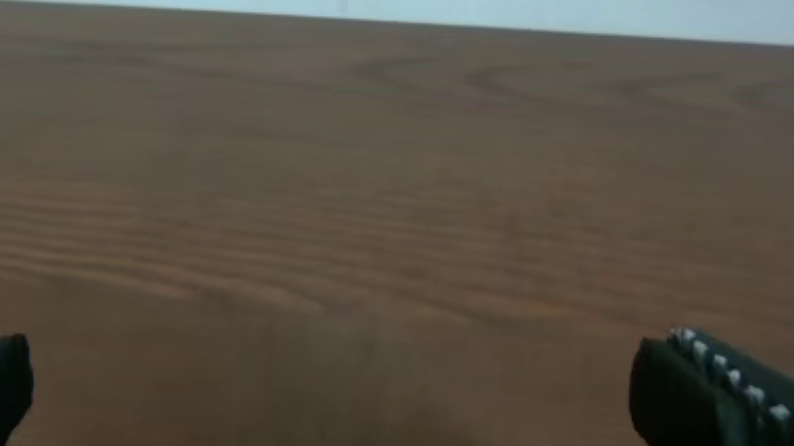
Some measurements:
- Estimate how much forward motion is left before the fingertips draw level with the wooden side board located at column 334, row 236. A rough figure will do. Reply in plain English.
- The along-axis distance from the fingertips to the wooden side board located at column 334, row 236 works out to 23 centimetres.
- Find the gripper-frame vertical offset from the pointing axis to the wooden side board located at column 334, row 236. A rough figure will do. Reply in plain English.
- In gripper coordinates, the vertical correction needed to align with the wooden side board located at column 334, row 236 is 14 centimetres down.
